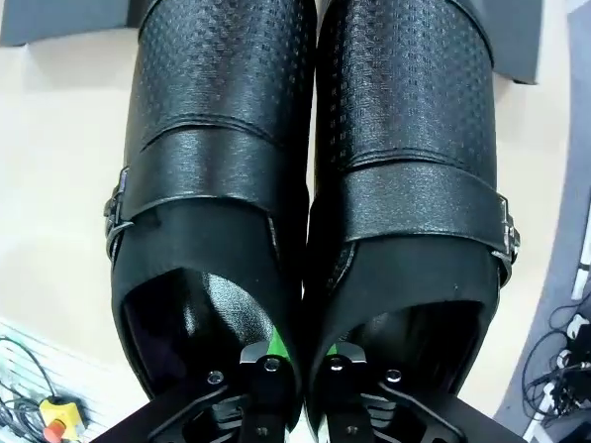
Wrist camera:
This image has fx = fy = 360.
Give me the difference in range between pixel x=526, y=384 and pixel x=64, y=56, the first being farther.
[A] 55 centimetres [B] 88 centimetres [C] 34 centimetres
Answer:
B
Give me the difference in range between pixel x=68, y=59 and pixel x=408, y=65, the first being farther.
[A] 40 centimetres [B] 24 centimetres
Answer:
B
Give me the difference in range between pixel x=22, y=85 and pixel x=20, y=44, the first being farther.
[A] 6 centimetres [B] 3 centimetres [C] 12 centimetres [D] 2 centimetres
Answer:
A
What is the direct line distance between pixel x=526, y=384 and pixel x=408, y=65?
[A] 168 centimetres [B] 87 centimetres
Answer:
A
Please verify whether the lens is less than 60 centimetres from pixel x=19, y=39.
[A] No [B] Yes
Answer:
B
